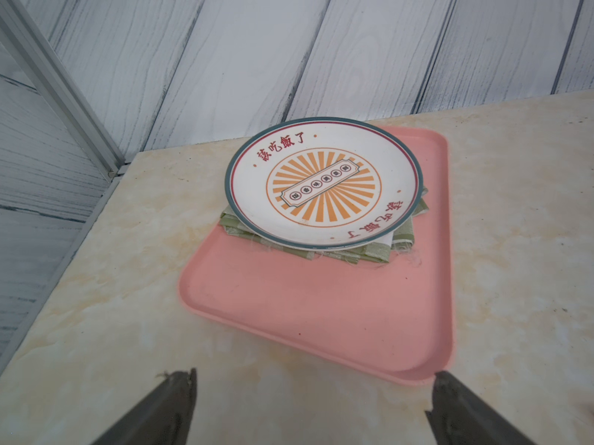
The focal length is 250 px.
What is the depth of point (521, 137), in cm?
32.6
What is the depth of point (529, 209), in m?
0.247
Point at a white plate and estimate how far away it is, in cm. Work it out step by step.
Location: (324, 185)
Endpoints: (225, 184), (422, 184)
Size in pixels = 422 - 225 = 197 px
Actual size ≈ 19.1 cm
Depth = focal length × actual size / size in pixels = 250 × 19.1 / 197 = 24.2 cm
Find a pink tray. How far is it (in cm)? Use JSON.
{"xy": [369, 315], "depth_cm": 19.1}
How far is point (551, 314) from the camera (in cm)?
18.3
